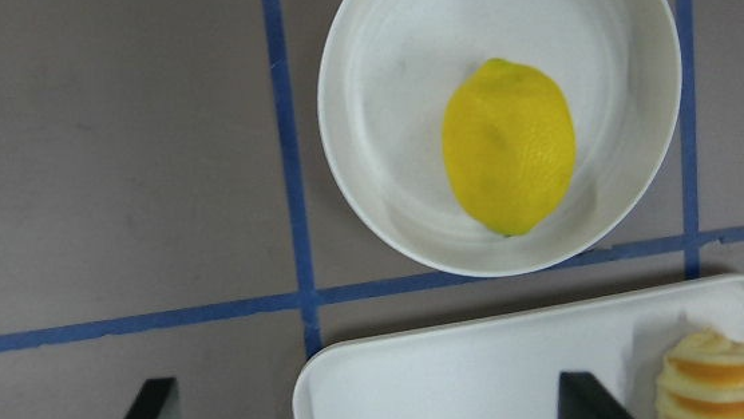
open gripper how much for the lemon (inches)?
approx. 2.9 inches
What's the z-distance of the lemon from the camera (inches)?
approx. 11.4 inches
